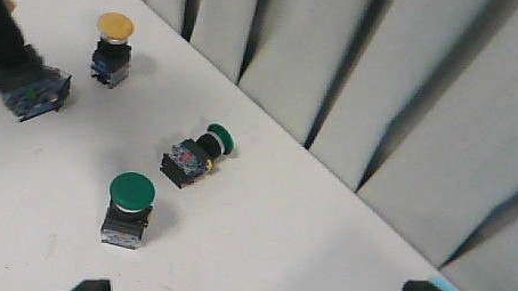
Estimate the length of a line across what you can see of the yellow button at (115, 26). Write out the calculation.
True span ≈ 3.6 cm
Endpoints: (98, 26), (134, 26)
Apparent span = 134 − 98 = 36 px
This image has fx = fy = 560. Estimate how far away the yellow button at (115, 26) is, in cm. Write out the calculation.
Depth = focal length × true span / apparent span = 560 × 3.6 / 36 = 56.0 cm
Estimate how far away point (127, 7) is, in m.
0.731
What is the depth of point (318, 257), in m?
0.593
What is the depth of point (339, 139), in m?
0.630
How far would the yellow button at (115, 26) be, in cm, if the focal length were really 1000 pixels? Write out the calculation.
Depth = focal length × true span / apparent span = 1000 × 3.6 / 36 = 100.0 cm
